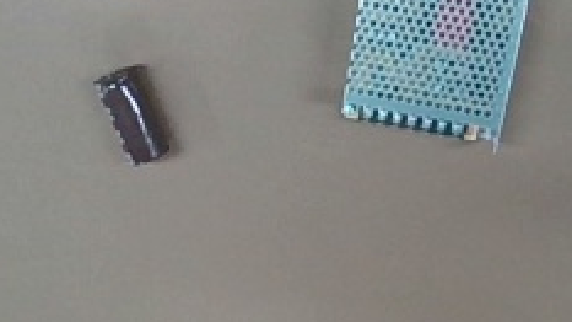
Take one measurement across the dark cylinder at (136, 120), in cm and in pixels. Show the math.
Physical size ≈ 6.4 cm
Edges: (117, 69), (152, 161)
Apparent size = √((152 − 117)² + (161 − 69)²) = 98 px
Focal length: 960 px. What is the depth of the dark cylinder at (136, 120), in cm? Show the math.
Distance from the camera = focal length × physical size / apparent size = 960 × 6.4 / 98 = 62.7 cm
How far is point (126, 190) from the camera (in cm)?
65.3
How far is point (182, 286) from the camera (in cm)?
66.5
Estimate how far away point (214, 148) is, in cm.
64.1
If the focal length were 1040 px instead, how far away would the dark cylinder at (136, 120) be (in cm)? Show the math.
Distance from the camera = focal length × physical size / apparent size = 1040 × 6.4 / 98 = 67.9 cm
